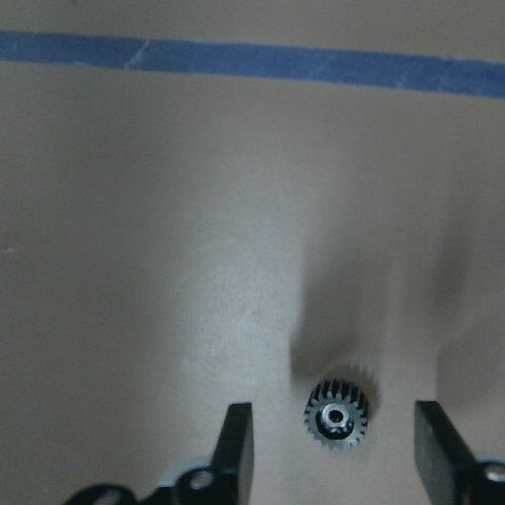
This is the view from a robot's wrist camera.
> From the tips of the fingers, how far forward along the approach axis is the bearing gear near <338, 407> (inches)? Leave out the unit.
0.3
